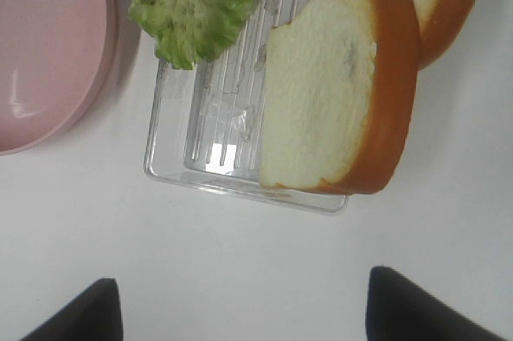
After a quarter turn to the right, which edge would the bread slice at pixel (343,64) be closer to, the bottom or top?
bottom
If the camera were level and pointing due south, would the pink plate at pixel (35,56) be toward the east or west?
east
